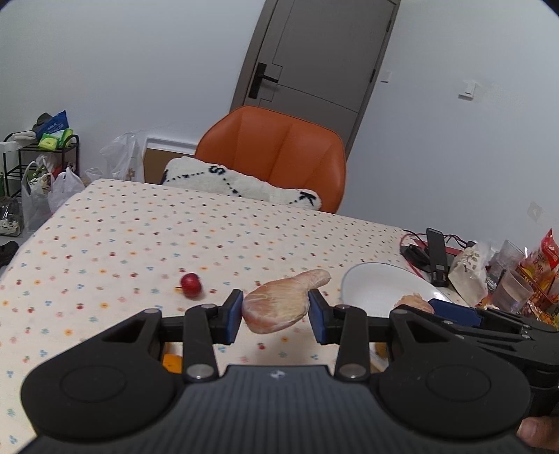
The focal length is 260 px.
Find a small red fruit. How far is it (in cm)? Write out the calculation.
Pixel: (191, 285)
Edge pixels: (182, 276), (201, 296)
Apparent size = √((201 - 182)² + (296 - 276)²) = 28 px
Physical size ≈ 2.7 cm
Distance = focal length · physical size / apparent size = 260 · 2.7 / 28 = 25.1 cm
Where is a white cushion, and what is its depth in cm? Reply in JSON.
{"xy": [241, 185], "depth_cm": 72.5}
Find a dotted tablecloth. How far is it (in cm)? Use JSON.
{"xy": [140, 227], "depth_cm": 31.9}
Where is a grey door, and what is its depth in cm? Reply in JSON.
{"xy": [314, 63], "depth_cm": 138.9}
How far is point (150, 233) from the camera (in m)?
0.316
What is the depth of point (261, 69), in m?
1.355
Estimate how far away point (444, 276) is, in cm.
43.1
